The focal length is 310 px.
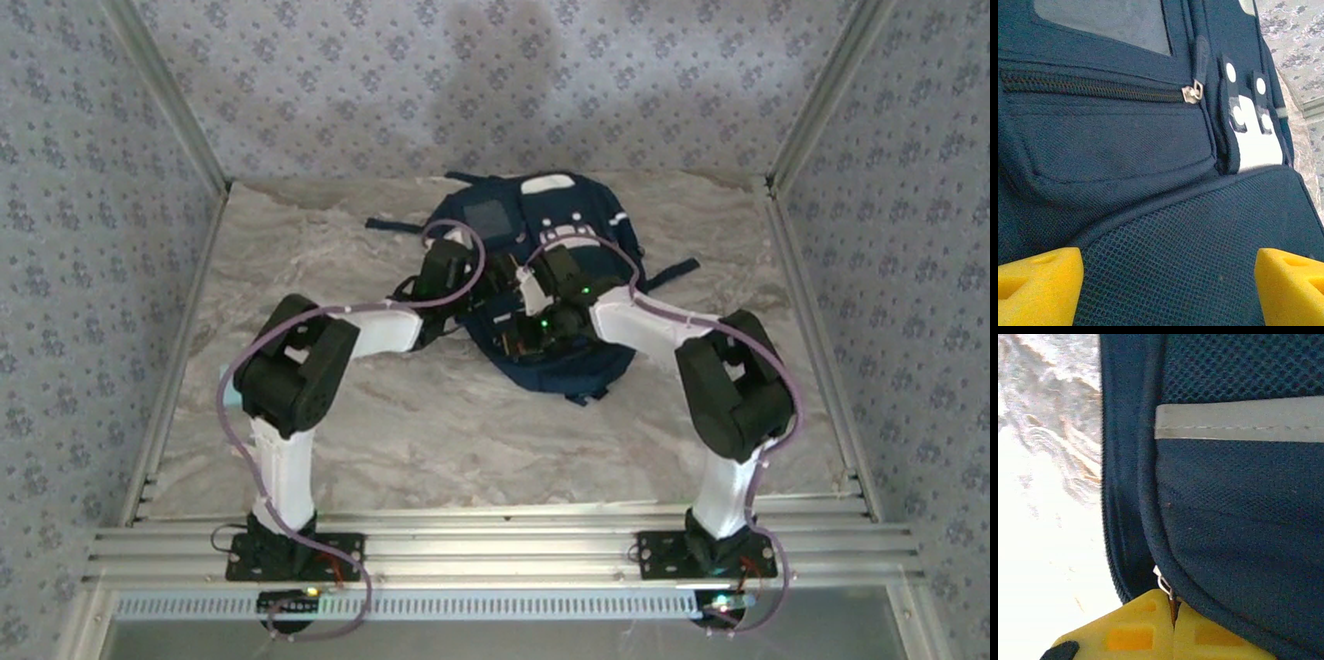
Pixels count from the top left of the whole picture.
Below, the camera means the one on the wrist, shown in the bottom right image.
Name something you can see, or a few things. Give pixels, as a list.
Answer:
- zipper (1164,582)

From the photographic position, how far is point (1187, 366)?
0.072m

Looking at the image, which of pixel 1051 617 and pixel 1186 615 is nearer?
pixel 1186 615

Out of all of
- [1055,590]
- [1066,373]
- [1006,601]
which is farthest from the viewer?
[1006,601]

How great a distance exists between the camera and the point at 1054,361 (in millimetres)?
178

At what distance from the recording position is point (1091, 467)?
0.563ft

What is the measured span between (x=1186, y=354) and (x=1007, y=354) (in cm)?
17.6

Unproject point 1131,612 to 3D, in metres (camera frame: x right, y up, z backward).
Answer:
(-0.007, -0.029, -0.077)

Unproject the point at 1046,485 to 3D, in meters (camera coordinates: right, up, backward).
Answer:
(-0.071, 0.007, -0.192)

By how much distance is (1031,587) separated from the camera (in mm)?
209

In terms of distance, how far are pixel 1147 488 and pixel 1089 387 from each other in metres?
0.111

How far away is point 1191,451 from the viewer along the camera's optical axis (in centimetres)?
7.1

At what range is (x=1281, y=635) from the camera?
2.39 inches

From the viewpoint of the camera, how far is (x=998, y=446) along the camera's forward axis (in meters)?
0.213

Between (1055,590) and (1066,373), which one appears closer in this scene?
(1066,373)

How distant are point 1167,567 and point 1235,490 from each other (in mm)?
26

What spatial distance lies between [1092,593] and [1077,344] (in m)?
0.141

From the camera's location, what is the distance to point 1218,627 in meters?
0.071
